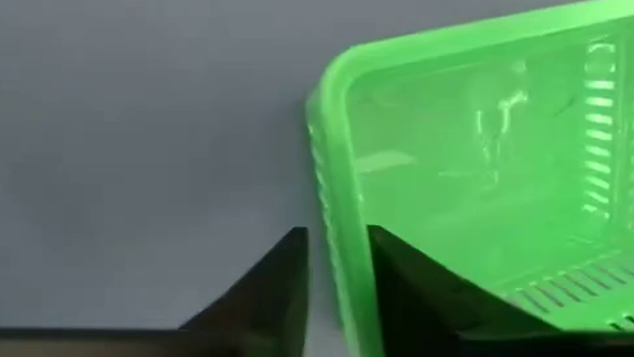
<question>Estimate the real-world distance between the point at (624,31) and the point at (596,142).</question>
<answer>about 1.6 inches</answer>
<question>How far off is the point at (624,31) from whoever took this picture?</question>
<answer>about 5.9 inches</answer>
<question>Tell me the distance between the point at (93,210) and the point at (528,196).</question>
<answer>about 6.0 inches</answer>
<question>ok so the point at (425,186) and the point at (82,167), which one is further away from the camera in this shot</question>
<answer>the point at (425,186)</answer>
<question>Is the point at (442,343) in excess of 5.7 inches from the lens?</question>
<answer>no</answer>
